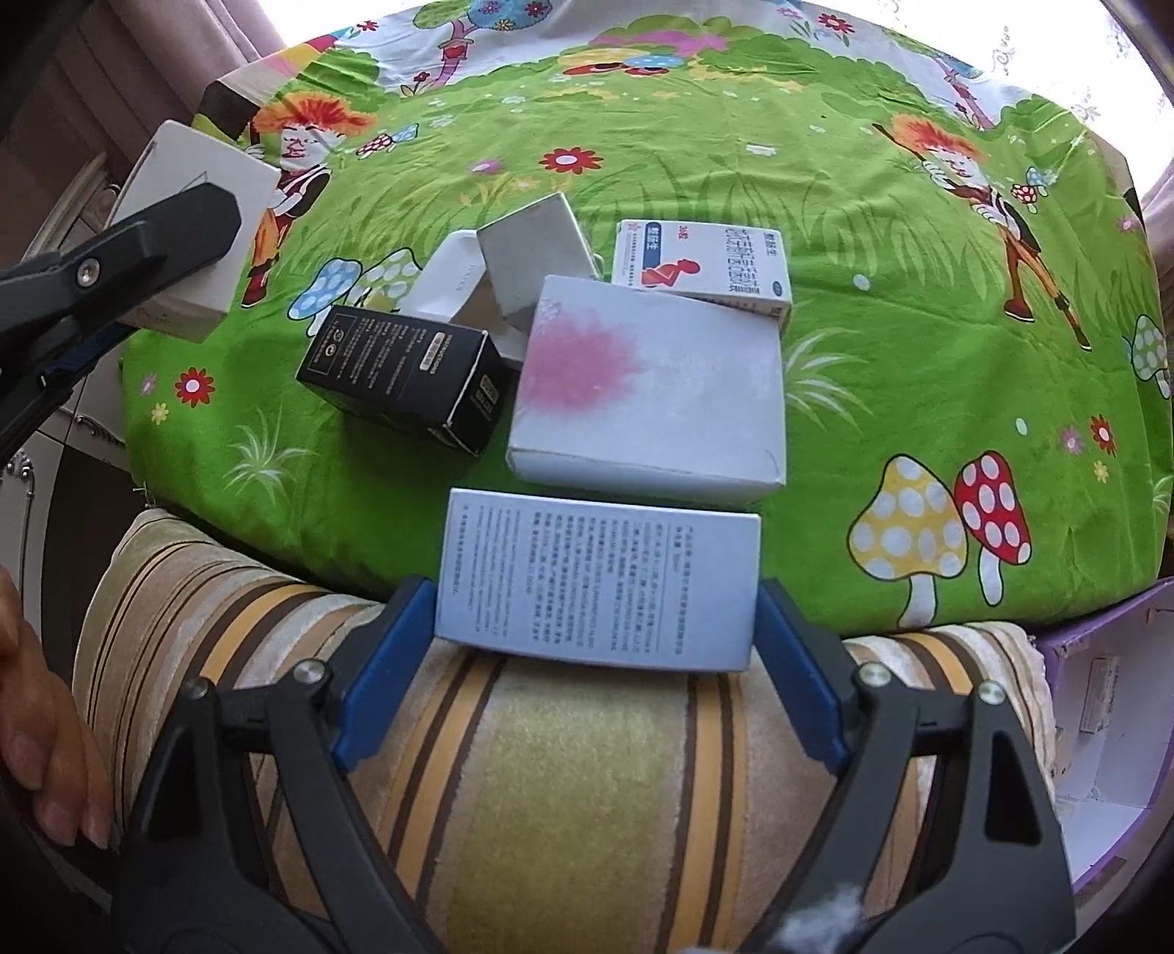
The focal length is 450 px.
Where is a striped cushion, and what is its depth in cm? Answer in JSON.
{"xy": [548, 806], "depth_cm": 7.9}
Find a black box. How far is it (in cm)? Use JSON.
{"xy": [405, 372], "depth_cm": 15.3}
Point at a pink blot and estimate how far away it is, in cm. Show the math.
Pixel: (580, 365)
Opposite edges: (526, 359), (643, 368)
Apparent size = √((643 - 526)² + (368 - 359)²) = 117 px
Actual size ≈ 3.7 cm
Distance from the camera = focal length · actual size / apparent size = 450 · 3.7 / 117 = 14.2 cm
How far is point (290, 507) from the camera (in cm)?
18.4
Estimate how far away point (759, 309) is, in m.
0.152
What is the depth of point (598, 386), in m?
0.139
